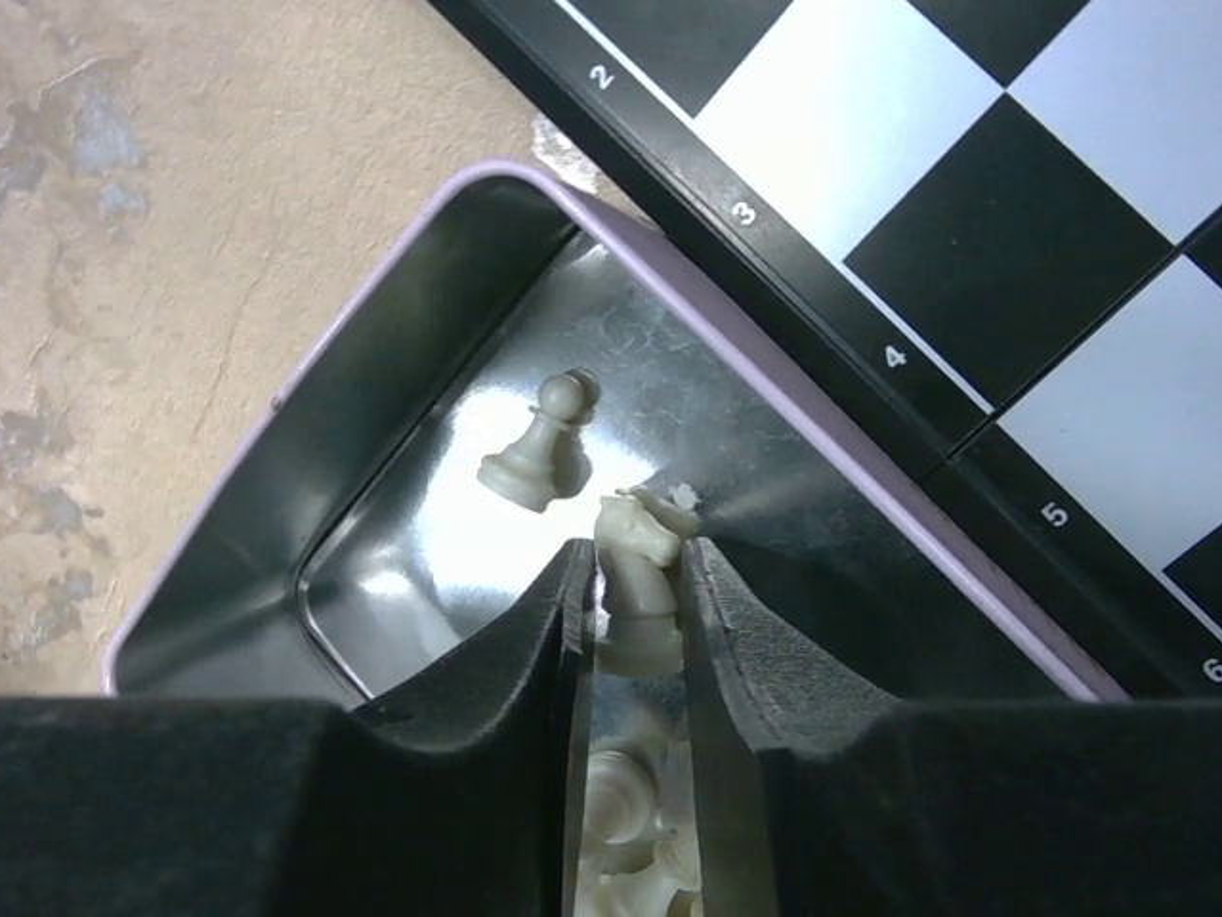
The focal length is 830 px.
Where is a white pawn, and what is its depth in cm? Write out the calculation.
Pixel: (516, 472)
Endpoints: (504, 498), (586, 392)
Size in pixels = √((586 - 504)² + (498 - 392)²) = 134 px
Real size ≈ 2.5 cm
Distance = focal length · real size / size in pixels = 830 · 2.5 / 134 = 15.5 cm
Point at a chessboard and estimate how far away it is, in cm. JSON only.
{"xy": [1062, 211], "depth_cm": 11.5}
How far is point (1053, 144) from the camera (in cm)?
11.4
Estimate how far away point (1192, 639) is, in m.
0.119
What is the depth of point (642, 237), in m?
0.114
